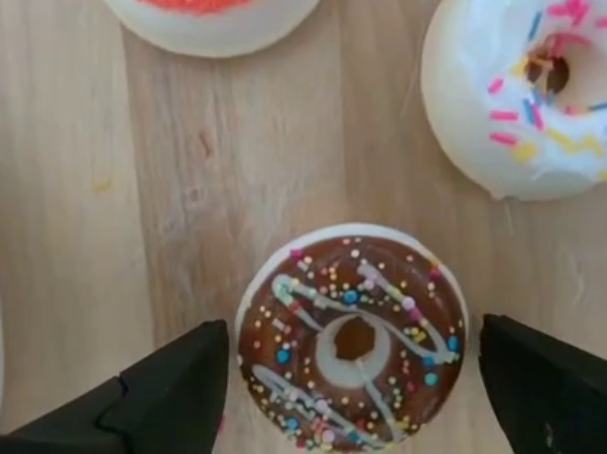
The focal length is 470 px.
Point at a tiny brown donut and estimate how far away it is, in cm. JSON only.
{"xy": [351, 339], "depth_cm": 9.4}
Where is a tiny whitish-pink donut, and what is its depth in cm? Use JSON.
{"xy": [571, 78], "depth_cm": 8.7}
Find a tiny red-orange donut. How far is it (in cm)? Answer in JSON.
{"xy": [212, 6], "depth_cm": 7.7}
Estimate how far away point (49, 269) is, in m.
0.11
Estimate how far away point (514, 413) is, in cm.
9.1
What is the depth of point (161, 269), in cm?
10.7
